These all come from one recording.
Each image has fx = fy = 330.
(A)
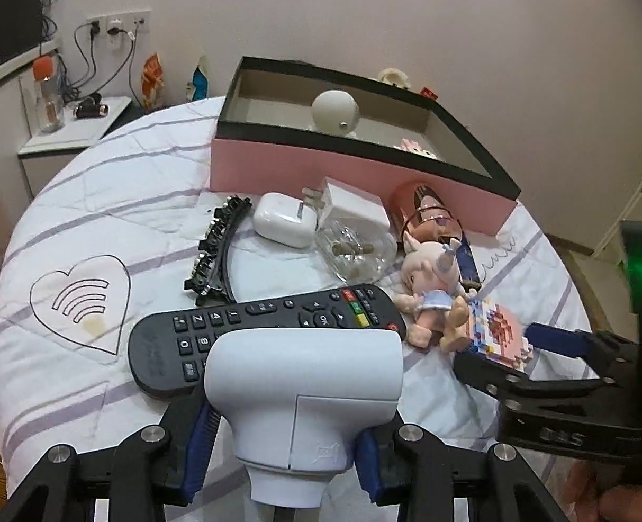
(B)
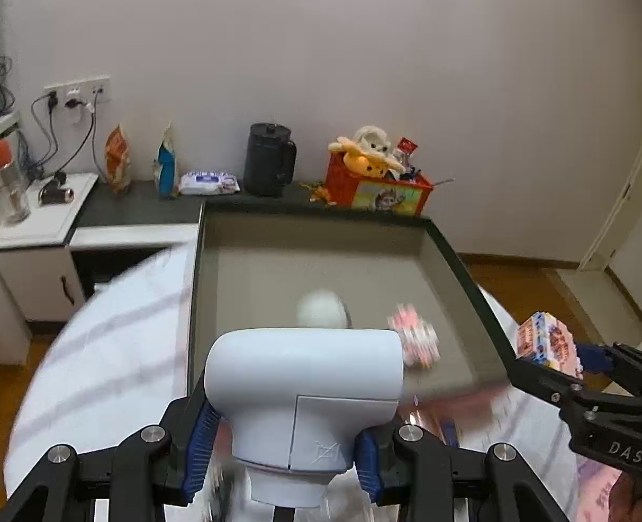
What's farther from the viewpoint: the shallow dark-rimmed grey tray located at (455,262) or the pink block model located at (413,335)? the shallow dark-rimmed grey tray
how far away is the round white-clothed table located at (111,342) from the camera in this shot 23 cm
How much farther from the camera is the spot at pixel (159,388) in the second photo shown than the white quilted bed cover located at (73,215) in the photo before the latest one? 4 cm
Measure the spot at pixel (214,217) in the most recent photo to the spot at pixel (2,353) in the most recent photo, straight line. 106 cm
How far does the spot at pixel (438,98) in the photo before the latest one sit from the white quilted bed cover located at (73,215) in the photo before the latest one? 139 cm
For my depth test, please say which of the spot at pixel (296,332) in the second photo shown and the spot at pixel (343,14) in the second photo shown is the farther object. the spot at pixel (343,14) in the second photo shown
